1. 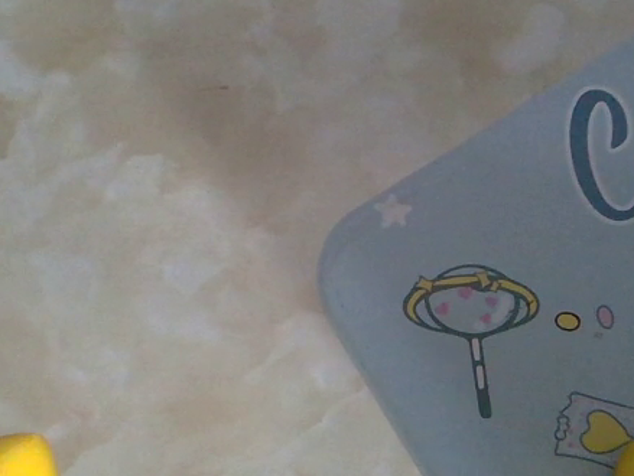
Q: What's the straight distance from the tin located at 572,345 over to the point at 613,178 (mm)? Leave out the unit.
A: 30
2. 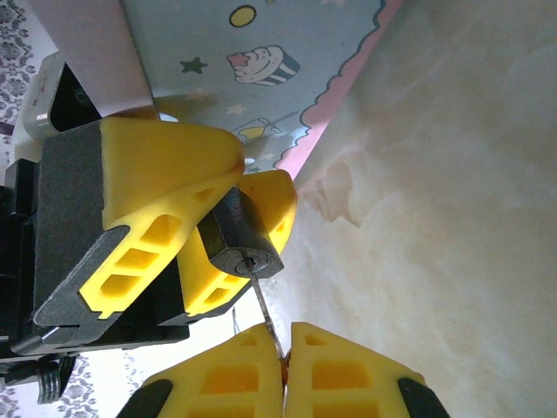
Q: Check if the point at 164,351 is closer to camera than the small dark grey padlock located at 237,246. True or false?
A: false
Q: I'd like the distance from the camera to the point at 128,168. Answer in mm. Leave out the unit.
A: 87
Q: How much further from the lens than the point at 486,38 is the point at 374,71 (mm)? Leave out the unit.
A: 40
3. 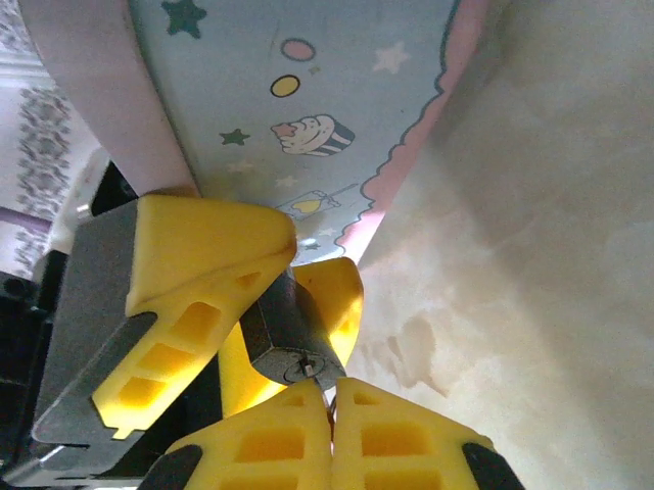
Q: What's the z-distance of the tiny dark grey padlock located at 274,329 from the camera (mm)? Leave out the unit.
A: 93
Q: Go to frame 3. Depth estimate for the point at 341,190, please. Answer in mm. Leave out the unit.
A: 113
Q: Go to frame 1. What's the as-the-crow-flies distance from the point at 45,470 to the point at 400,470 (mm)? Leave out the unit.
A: 105
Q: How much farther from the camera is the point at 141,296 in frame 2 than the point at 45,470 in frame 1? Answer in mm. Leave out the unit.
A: 50
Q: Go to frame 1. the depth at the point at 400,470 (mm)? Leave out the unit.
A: 163
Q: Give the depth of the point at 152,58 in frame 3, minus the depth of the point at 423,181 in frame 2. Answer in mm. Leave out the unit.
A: -25
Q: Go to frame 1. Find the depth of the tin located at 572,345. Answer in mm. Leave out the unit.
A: 93
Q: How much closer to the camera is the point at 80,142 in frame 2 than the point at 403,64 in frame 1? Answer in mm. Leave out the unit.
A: 86
